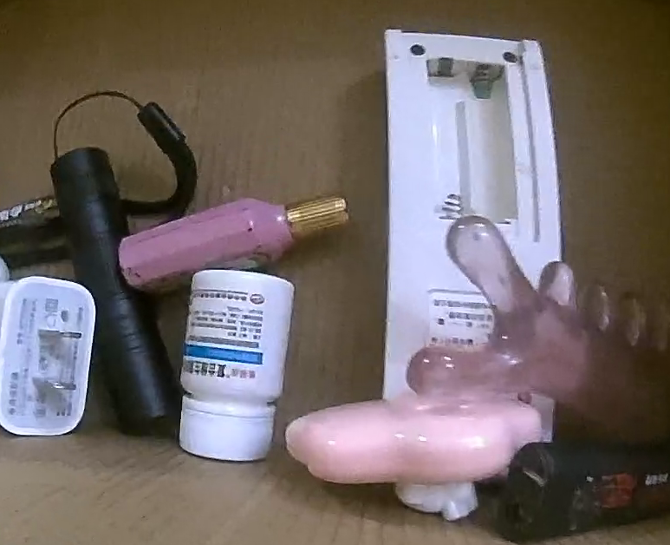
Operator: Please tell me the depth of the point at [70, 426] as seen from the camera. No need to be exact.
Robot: 126 millimetres
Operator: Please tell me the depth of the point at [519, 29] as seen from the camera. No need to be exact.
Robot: 156 millimetres
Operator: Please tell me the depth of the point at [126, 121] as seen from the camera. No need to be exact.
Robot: 166 millimetres
